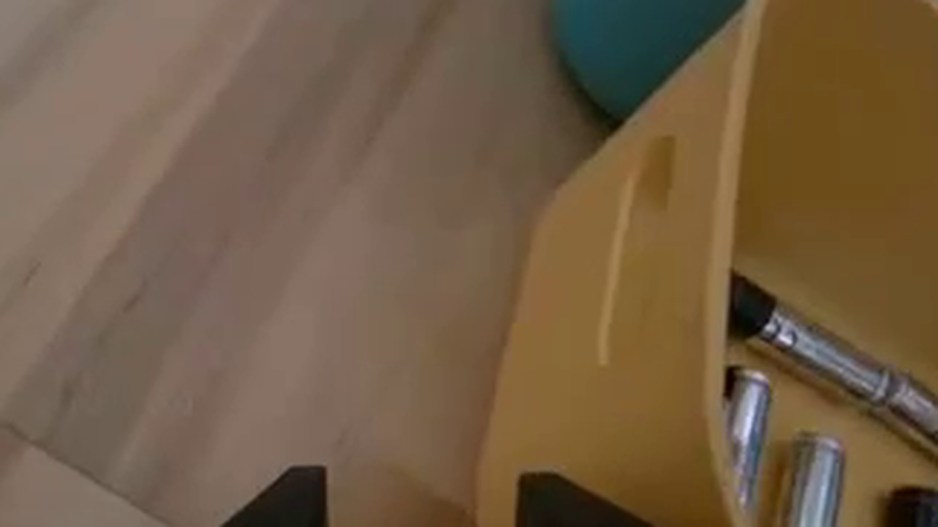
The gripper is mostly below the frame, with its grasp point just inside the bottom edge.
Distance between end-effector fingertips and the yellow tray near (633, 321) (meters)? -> 0.034 m
